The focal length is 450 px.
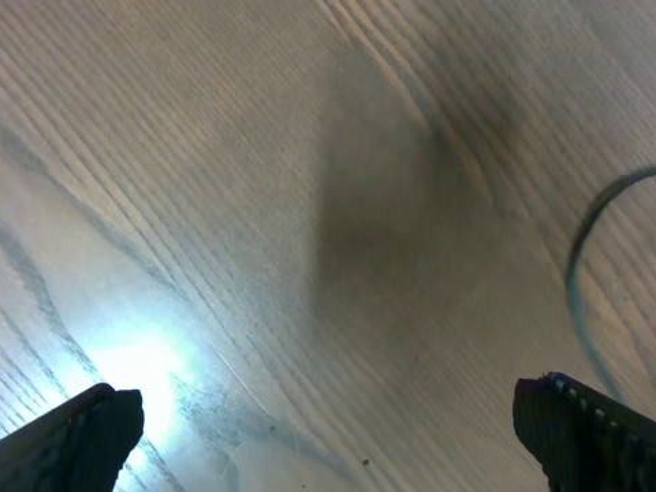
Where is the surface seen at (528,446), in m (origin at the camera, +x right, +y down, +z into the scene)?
(0.041, 0.041, 0.090)

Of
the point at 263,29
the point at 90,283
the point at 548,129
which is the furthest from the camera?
the point at 548,129

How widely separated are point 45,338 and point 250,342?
0.115m

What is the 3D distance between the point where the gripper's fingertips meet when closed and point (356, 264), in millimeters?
181

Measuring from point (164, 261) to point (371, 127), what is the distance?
0.492 feet

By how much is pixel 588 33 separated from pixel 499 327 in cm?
21.2

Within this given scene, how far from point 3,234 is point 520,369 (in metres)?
0.321

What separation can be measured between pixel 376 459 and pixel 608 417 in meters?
0.222

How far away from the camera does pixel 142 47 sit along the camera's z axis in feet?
0.867

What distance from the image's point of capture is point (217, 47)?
0.887 ft

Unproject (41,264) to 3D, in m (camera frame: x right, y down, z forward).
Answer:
(-0.163, 0.010, 0.250)

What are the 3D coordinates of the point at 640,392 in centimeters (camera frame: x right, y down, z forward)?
(20.8, 9.8, 29.3)

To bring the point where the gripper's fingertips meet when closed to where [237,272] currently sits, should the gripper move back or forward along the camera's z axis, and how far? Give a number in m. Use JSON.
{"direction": "forward", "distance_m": 0.169}

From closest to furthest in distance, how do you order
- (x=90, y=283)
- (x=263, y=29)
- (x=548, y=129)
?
(x=90, y=283), (x=263, y=29), (x=548, y=129)

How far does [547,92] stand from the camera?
11.72 inches

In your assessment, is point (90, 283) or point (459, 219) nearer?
point (90, 283)

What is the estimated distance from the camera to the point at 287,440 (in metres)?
0.262

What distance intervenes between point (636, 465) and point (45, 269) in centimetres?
27.8

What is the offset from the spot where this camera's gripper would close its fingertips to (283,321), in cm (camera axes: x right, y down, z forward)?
(-2.5, 1.1, 17.1)

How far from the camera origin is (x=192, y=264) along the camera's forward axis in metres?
0.261

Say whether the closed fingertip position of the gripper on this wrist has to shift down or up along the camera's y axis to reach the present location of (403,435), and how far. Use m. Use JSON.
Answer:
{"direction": "down", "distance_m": 0.082}

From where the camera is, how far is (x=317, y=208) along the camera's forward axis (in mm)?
272

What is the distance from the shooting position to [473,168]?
287 millimetres

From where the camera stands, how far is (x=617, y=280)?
0.971ft

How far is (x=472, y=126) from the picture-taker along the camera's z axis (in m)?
0.289

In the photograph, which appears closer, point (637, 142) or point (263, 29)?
point (263, 29)
